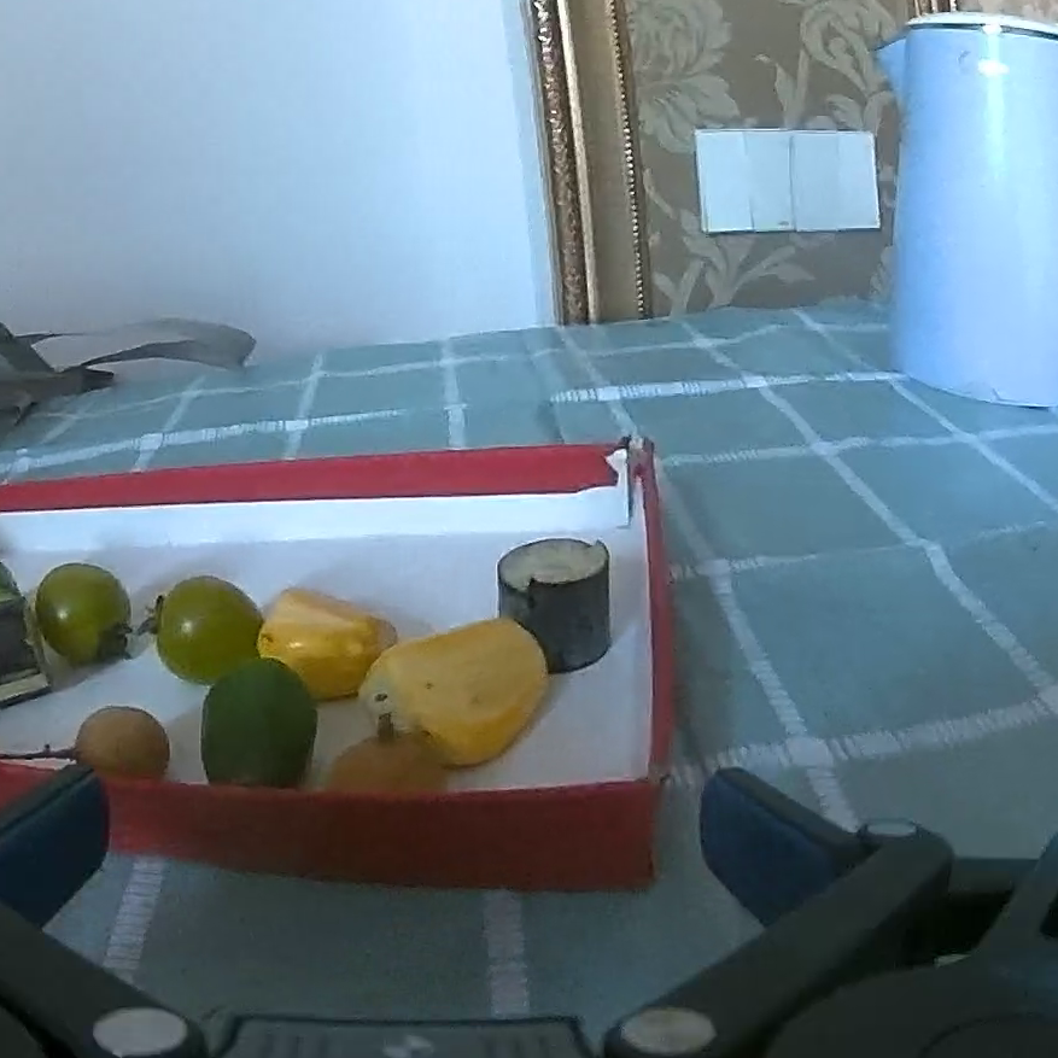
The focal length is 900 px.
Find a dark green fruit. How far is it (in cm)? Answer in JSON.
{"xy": [259, 713], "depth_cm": 22.6}
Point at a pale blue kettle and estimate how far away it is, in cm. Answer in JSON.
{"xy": [1010, 288], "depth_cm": 41.6}
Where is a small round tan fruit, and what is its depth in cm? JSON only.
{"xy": [118, 740], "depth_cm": 23.2}
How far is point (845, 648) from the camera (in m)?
0.264
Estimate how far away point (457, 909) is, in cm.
19.7
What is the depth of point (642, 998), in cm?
16.7
